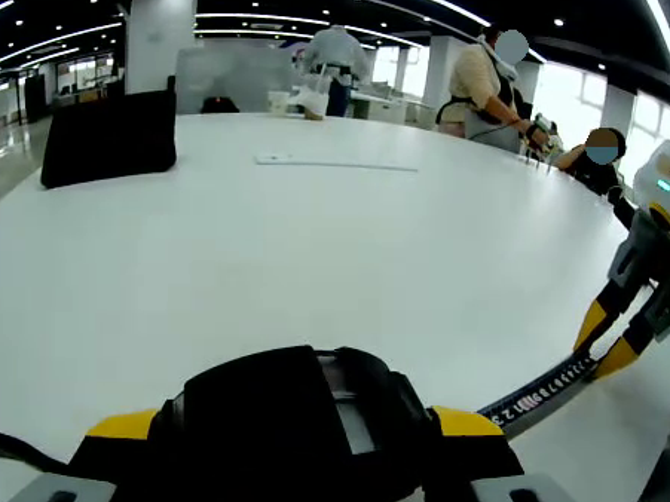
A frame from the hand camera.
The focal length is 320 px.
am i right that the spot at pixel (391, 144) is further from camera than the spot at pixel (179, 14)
No
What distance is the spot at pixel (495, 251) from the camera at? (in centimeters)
About 36.1 centimeters
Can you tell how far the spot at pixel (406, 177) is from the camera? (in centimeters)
About 56.3 centimeters
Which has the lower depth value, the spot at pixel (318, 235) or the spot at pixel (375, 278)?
The spot at pixel (375, 278)
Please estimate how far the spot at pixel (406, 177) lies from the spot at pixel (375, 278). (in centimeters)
About 34.5 centimeters
